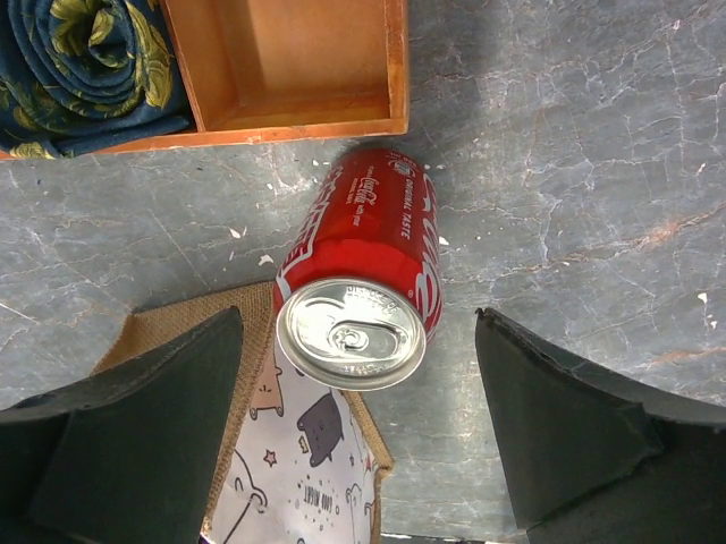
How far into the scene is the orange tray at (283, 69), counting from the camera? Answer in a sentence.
The depth is 21.5 cm.
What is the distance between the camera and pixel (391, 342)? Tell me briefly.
Depth: 15.8 cm.
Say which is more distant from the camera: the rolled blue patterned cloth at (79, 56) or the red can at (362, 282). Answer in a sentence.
I think the rolled blue patterned cloth.
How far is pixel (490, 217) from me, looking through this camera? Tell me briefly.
Looks like 25.0 cm.
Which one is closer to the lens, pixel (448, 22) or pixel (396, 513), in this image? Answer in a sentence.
That's pixel (448, 22).
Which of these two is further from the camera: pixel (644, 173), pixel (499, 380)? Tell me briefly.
Pixel (644, 173).
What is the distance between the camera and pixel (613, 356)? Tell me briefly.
29.7 cm, roughly.
